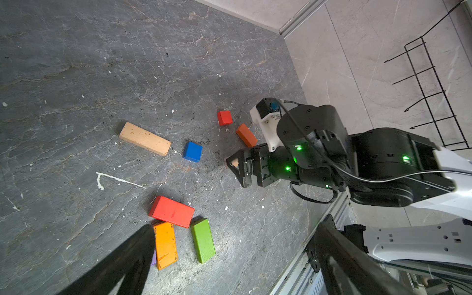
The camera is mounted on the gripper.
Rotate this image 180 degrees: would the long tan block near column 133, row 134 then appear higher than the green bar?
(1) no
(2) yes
1
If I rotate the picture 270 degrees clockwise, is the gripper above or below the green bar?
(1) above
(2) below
1
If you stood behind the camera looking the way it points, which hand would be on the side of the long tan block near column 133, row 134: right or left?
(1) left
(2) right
1
